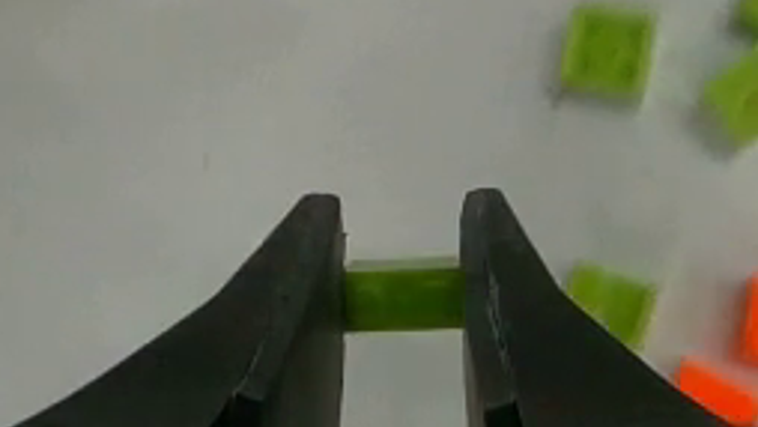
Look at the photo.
- In the picture, is moving to the tiny green brick located at [610, 40] from the centre a move towards or away from the left edge?
- away from
- Would a person facing the camera need to reach to their left to get the tiny green brick located at [610, 40]?
- yes
